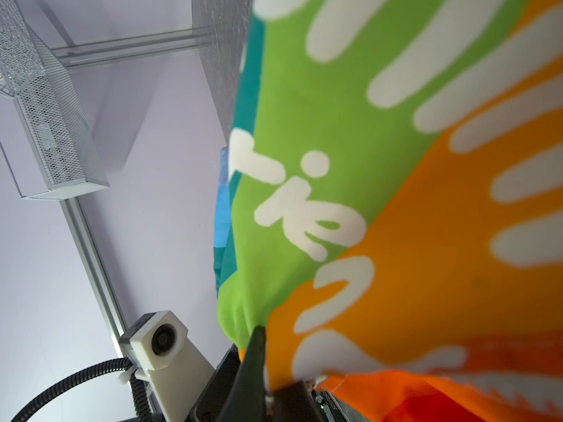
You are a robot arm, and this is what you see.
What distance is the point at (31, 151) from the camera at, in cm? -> 37.1 cm
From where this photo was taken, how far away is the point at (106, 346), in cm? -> 56.0 cm
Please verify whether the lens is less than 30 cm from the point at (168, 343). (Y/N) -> Y
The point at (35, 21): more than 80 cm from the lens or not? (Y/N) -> N
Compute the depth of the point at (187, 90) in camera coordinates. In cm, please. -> 57.3 cm
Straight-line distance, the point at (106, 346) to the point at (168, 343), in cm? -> 56.7 cm
